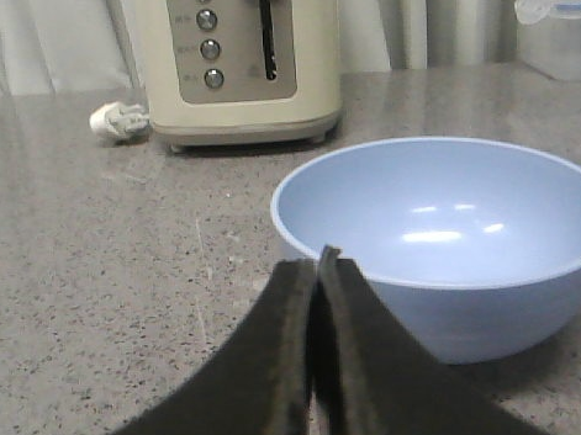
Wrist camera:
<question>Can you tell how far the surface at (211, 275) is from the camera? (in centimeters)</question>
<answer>approx. 31.0 cm</answer>
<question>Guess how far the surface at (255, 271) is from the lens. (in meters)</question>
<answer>approx. 0.309 m</answer>
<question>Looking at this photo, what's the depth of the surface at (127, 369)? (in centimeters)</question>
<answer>approx. 25.3 cm</answer>
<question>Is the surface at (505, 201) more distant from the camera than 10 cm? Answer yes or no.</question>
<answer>yes</answer>
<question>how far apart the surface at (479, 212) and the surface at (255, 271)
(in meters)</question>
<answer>approx. 0.114 m</answer>
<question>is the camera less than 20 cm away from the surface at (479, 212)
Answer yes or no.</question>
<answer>no</answer>
